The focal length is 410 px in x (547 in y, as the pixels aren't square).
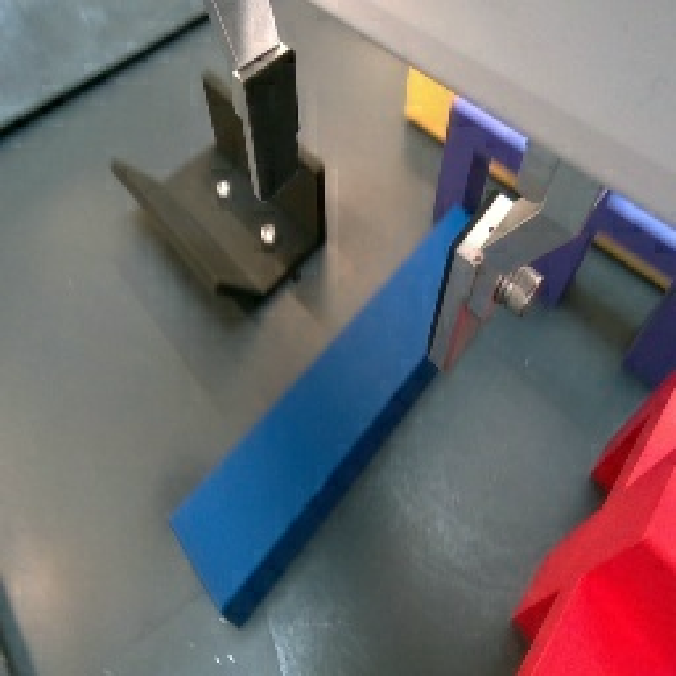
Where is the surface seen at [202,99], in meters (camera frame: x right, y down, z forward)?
(-0.115, -0.161, 0.368)

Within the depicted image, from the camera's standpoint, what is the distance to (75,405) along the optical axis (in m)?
0.23

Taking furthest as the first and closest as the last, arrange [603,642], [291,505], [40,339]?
[40,339]
[291,505]
[603,642]

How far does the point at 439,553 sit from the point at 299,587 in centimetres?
6.7

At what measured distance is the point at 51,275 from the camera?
27.9 cm

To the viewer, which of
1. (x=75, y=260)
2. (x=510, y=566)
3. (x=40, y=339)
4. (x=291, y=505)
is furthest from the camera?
(x=75, y=260)

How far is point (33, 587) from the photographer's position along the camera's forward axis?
19.3 centimetres

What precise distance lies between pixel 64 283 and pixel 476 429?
27.1 centimetres

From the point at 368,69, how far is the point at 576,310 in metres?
0.24

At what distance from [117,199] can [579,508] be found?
337mm

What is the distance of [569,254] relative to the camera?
0.751 ft

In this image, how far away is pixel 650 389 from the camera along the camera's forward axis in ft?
0.75

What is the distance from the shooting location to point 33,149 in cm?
34.3

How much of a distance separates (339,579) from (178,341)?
14.2cm

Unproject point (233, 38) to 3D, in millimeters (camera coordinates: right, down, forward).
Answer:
(-31, -73, 133)

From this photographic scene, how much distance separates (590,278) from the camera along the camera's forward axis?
0.868ft

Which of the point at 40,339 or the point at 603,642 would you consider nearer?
the point at 603,642

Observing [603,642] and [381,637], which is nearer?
[603,642]

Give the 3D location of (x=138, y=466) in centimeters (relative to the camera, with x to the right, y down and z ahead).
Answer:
(-10.2, 5.1, 21.8)

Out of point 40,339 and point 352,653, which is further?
point 40,339

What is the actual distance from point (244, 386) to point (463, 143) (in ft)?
0.56

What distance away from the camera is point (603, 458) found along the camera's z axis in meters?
0.20

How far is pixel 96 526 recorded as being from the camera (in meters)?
0.20
